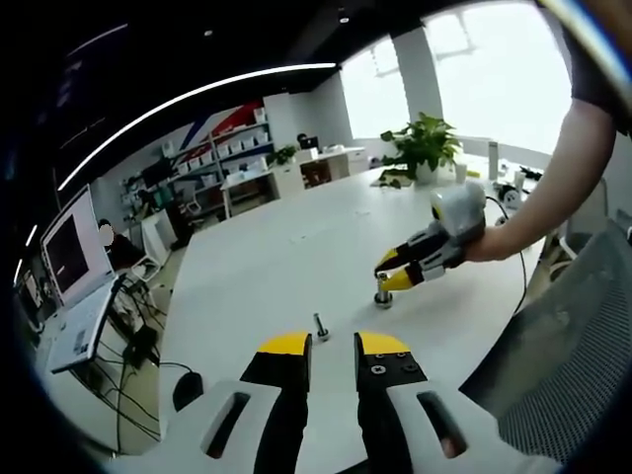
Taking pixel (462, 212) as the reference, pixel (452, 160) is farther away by 0.64 m.
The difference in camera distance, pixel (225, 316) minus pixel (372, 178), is -0.79 m.
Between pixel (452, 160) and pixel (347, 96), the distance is 3.67 m.
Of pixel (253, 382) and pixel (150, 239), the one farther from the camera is pixel (150, 239).
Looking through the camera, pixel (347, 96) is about 3.51 m away.
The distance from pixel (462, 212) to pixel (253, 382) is 0.28 m.
